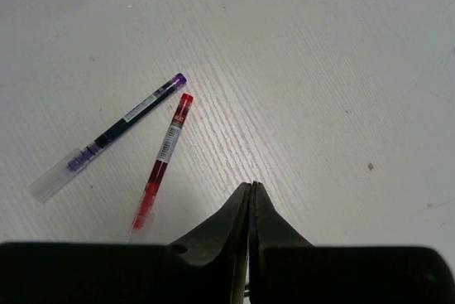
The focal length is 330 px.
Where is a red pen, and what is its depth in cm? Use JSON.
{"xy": [175, 128], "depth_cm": 26.0}
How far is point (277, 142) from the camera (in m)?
0.284
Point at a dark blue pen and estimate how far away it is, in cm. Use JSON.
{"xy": [70, 166], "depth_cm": 24.2}
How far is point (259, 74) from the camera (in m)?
0.287
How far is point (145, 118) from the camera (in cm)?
26.1
